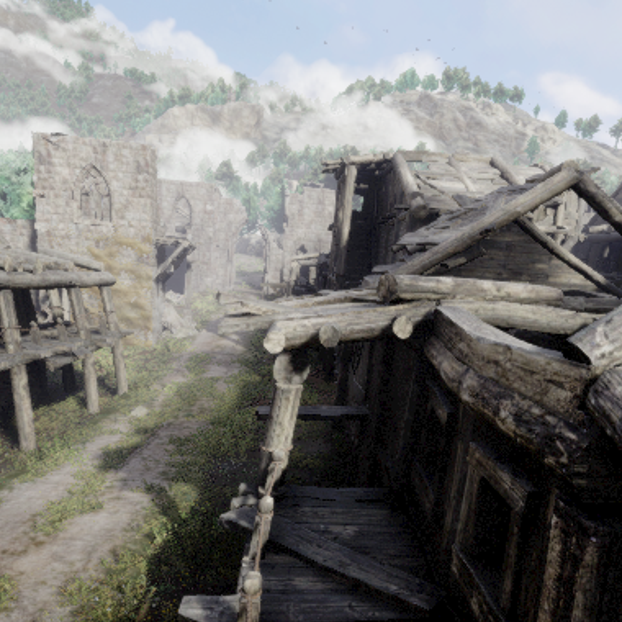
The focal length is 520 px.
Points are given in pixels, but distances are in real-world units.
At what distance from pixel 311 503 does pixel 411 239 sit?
9.89 meters

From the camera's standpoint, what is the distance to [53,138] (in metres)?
30.2

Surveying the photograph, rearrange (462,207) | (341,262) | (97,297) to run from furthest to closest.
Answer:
(97,297) > (341,262) > (462,207)

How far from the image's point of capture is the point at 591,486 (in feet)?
10.3

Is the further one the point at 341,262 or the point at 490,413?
the point at 341,262

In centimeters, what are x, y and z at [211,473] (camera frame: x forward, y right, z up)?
(1418, -270, -453)

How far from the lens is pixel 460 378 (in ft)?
18.8

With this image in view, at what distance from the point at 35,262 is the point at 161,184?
39597mm

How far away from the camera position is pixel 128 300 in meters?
31.2

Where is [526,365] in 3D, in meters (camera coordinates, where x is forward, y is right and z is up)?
(4.33, 1.84, -0.48)

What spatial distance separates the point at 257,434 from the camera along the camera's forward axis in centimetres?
1775

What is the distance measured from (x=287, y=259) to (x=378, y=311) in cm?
4855

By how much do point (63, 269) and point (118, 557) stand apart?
12.3 metres

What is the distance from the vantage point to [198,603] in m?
5.47

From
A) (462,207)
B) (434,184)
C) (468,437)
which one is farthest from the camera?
(434,184)

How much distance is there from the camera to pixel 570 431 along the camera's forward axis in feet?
11.1

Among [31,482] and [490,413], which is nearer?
[490,413]

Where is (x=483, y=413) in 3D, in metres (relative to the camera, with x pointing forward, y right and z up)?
(4.88, 1.67, -1.00)

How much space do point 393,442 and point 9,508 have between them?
848cm

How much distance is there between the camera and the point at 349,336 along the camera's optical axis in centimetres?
776

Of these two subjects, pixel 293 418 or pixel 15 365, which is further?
pixel 15 365

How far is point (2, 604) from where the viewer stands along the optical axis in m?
8.02

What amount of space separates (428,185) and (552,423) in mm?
19545
